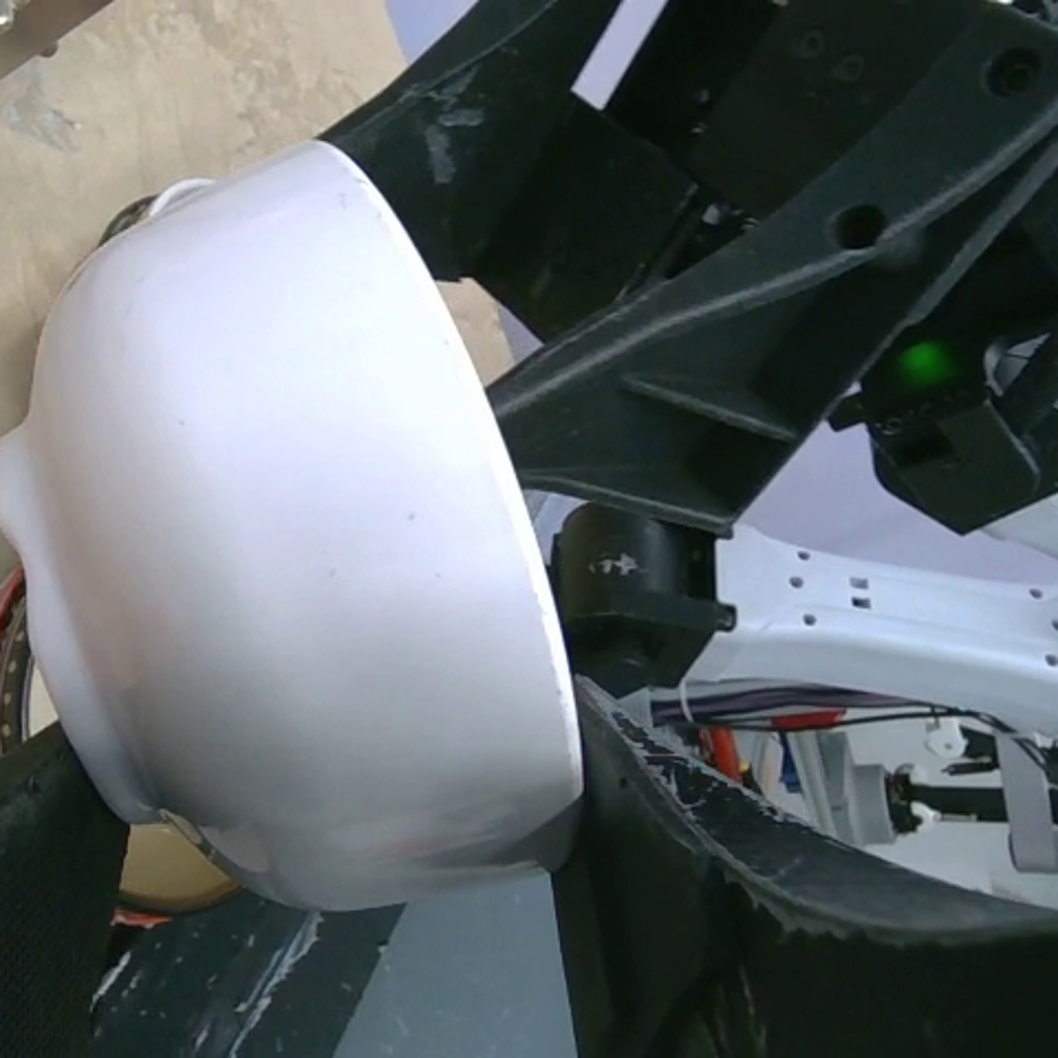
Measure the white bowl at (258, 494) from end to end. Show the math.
Physical span ≈ 8.6 cm
Endpoints: (157, 212), (387, 902)
Span in the image = sqrt((387 - 157)^2 + (902 - 212)^2) = 727 px
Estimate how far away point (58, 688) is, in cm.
10.8
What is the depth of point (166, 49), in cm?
41.4
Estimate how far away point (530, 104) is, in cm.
20.5
